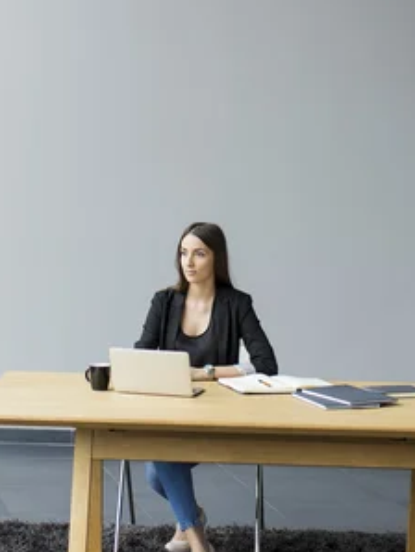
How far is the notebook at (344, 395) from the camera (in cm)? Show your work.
Endpoints: (296, 397), (389, 397)
Actual span ≈ 28.2 cm
Apparent span = 389 - 296 = 93 px
Focal length ≈ 1270 px
Distance from the camera = focal length × actual span / apparent span = 1270 × 28.2 / 93 = 385.1 cm
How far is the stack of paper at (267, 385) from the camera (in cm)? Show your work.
Endpoints: (219, 382), (329, 382)
Actual span ≈ 35.7 cm
Apparent span = 329 - 219 = 110 px
Distance from the camera = focal length × actual span / apparent span = 1270 × 35.7 / 110 = 412.2 cm
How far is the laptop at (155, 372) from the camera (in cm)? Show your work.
Endpoints: (109, 385), (201, 391)
Actual span ≈ 28.2 cm
Apparent span = √((201 - 109)² + (391 - 385)²) = 92 px
Distance from the camera = focal length × actual span / apparent span = 1270 × 28.2 / 92 = 389.3 cm
